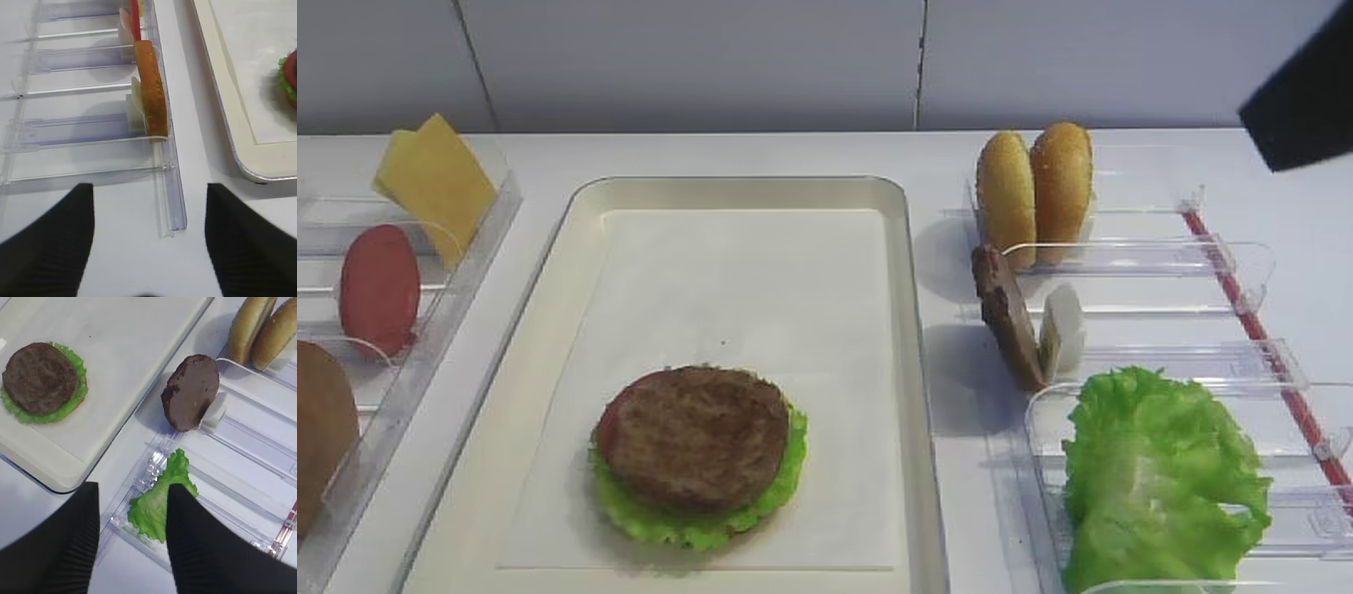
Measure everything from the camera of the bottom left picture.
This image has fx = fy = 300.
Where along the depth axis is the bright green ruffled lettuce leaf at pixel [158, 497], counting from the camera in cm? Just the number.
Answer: 30.8
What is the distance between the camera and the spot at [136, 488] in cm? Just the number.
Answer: 37.4
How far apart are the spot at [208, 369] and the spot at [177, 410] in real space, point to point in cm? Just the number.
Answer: 6.2
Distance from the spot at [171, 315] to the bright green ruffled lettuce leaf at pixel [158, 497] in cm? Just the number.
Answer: 26.9
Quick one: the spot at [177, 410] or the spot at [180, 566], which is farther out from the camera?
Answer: spot at [177, 410]
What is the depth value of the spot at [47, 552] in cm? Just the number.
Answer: 6.8
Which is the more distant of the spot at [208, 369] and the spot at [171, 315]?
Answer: spot at [171, 315]
